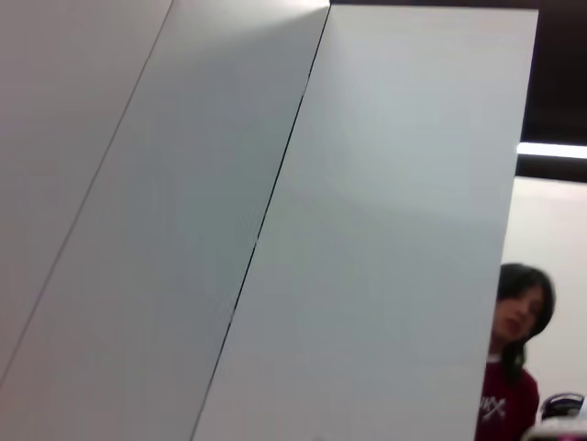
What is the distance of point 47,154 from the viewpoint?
52.6cm

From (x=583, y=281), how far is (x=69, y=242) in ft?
9.344

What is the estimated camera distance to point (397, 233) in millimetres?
924

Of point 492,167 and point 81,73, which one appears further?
point 492,167

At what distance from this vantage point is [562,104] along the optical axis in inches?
124.43

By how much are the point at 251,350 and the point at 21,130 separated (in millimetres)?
523

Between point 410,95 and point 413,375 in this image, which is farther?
point 410,95

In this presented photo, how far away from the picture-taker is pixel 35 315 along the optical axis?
0.548 m

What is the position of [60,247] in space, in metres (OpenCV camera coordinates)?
(-0.227, 0.025, 0.563)

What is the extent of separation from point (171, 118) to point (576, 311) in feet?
8.145

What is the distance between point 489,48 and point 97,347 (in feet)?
2.740

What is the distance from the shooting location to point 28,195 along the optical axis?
1.692 feet

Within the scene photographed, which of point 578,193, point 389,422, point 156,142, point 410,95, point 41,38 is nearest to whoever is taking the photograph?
point 41,38

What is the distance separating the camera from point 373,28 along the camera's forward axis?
1.104 metres

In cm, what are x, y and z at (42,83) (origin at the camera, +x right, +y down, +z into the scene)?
(-22.0, -12.6, 50.9)

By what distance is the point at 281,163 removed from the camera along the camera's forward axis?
39.56 inches

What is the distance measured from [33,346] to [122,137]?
234 millimetres

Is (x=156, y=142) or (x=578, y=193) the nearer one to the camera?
(x=156, y=142)

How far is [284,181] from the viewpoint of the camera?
1007 millimetres

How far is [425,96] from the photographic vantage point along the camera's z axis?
1.015 m

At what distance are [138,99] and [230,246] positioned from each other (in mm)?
331

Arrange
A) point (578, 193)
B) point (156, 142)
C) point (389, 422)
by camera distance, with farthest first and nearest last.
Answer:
point (578, 193), point (389, 422), point (156, 142)

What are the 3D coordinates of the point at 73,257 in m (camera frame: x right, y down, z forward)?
(-0.221, 0.036, 0.584)
